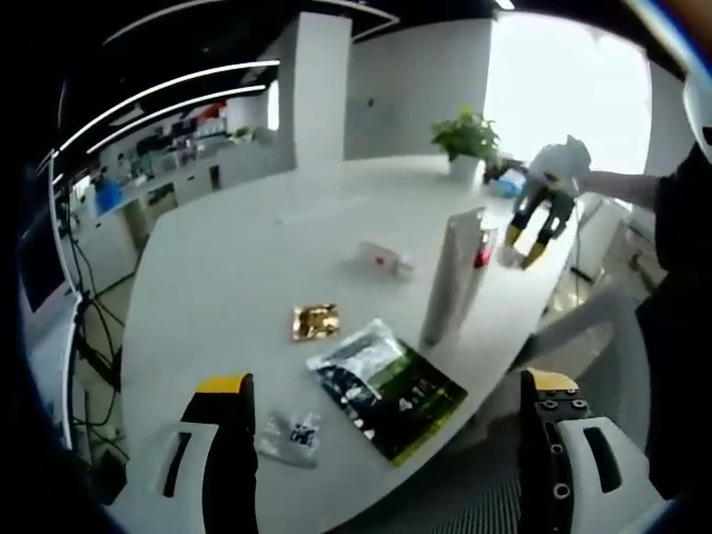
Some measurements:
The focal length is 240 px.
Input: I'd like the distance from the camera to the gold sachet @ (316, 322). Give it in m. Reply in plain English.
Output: The photo places the gold sachet @ (316, 322) at a depth of 0.318 metres.
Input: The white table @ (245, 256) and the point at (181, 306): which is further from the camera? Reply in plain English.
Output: Of the white table @ (245, 256) and the point at (181, 306), the one with the larger depth is the white table @ (245, 256).
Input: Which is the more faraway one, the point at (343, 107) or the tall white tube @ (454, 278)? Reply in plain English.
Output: Looking at the point at (343, 107) and the tall white tube @ (454, 278), the one further back is the point at (343, 107).
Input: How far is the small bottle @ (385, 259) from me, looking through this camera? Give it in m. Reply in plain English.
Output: Looking through the camera, the small bottle @ (385, 259) is about 0.410 metres away.
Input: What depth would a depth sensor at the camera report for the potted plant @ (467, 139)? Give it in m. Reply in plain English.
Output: The estimated depth of the potted plant @ (467, 139) from the camera is 0.866 metres.
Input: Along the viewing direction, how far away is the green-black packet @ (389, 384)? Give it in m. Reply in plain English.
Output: The camera depth at the green-black packet @ (389, 384) is 0.245 metres.
